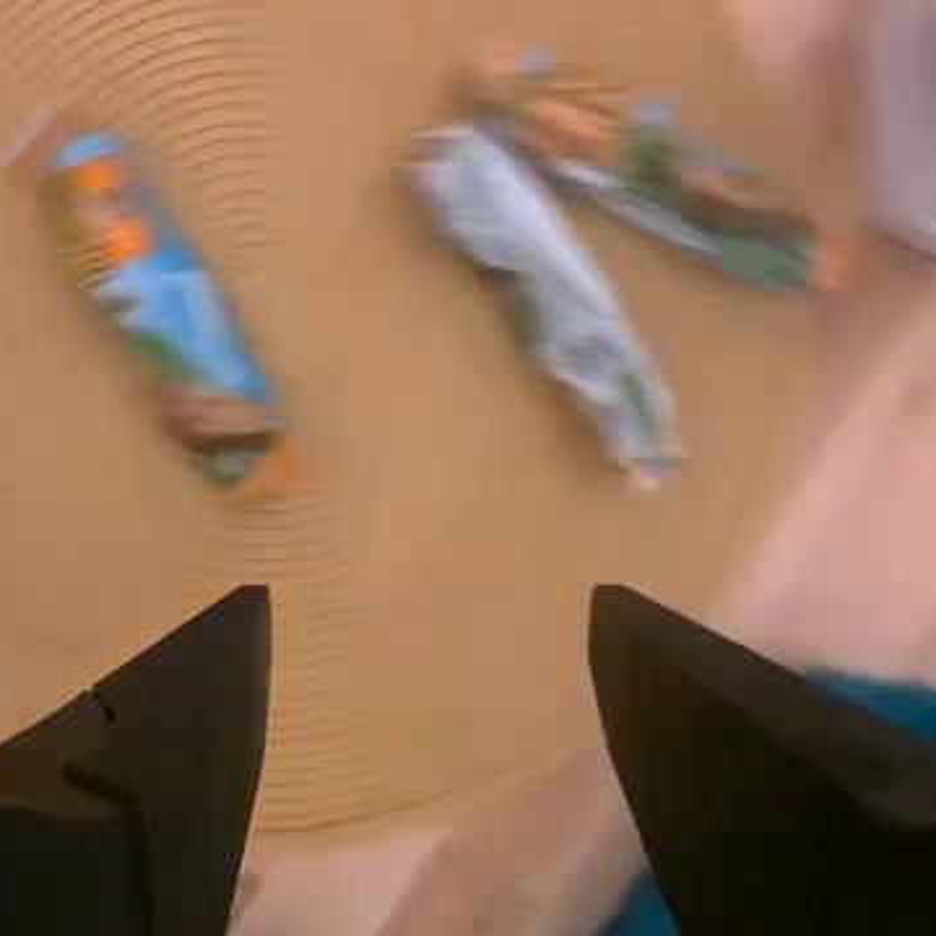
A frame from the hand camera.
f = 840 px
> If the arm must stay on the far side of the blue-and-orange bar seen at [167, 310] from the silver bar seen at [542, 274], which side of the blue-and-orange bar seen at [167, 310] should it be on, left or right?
left
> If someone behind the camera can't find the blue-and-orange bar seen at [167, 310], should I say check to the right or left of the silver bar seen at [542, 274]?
left
